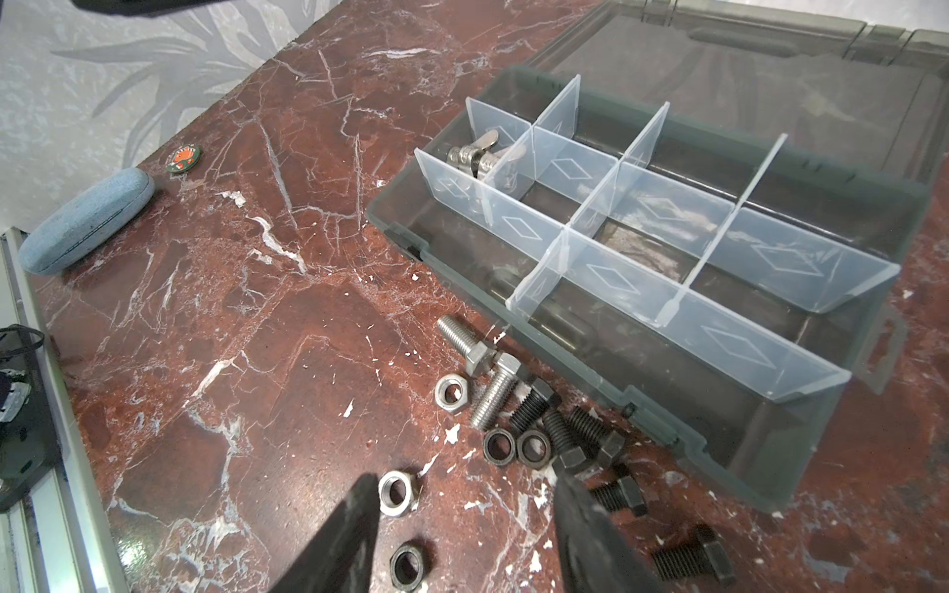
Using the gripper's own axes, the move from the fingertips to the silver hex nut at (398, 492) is 4 cm left, 12 cm down and 8 cm forward.
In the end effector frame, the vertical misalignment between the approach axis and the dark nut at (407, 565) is 14 cm down.
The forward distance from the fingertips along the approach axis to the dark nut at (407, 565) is 5 cm.
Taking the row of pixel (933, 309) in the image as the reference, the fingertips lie below it.
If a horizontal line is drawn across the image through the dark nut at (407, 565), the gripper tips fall above it.
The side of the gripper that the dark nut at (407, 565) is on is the left.
